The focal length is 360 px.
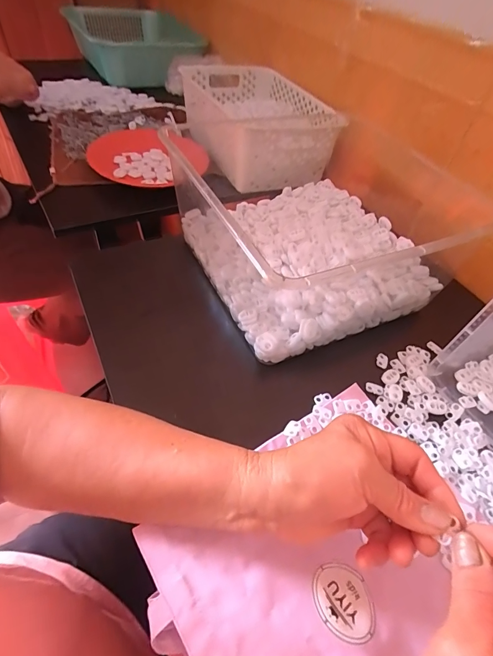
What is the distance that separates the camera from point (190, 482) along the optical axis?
0.765 ft

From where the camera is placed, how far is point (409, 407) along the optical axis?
0.37 metres

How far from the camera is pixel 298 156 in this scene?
0.60 m

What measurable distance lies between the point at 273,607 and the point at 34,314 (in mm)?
949

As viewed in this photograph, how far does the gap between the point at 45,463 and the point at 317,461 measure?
0.19 m

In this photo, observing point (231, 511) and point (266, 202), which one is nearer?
point (231, 511)

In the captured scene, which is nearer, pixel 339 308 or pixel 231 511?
pixel 231 511

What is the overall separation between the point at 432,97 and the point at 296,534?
514mm

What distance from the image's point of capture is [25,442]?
0.26 meters

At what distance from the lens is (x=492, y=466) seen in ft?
1.08

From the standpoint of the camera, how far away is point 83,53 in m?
0.79

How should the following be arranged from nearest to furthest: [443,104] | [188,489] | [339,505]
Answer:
[339,505] < [188,489] < [443,104]

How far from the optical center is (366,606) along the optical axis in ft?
0.83

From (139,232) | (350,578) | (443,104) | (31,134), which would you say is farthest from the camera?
(31,134)

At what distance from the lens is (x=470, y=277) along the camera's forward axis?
43.5cm

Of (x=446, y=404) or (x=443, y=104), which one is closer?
(x=446, y=404)

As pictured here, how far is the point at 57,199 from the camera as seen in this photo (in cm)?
57.3

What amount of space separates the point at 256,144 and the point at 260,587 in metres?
0.57

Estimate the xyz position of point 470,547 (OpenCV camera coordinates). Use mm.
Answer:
(126, 124, 200)

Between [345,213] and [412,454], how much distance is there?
0.37 meters

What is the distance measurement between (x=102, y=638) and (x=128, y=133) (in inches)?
28.53

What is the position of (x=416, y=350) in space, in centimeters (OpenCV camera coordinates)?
(20.2, 2.7, 42.1)

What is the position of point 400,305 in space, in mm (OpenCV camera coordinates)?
(180, -27, 415)
